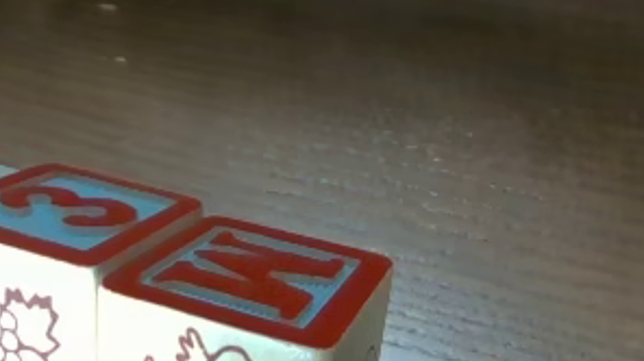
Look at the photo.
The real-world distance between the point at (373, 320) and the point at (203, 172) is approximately 14.0 cm.
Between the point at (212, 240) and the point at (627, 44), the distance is 14.3 cm.
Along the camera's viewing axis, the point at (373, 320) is 9.2 cm out.
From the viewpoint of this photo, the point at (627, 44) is 19.2 cm away.
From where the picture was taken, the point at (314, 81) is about 21.5 cm away.
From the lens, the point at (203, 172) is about 22.4 cm away.
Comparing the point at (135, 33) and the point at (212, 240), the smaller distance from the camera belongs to the point at (212, 240).
